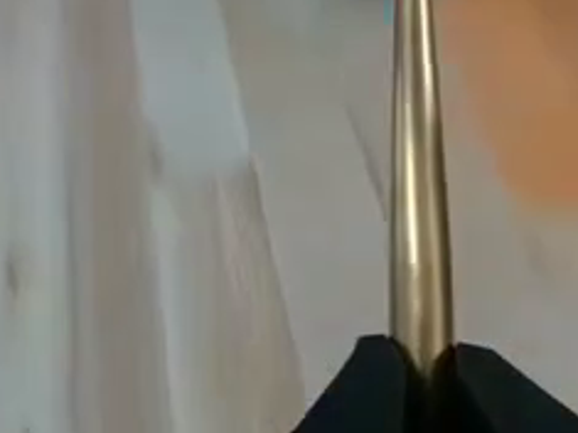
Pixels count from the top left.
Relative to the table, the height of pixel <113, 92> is 0.0 cm.
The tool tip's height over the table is 13.5 cm.
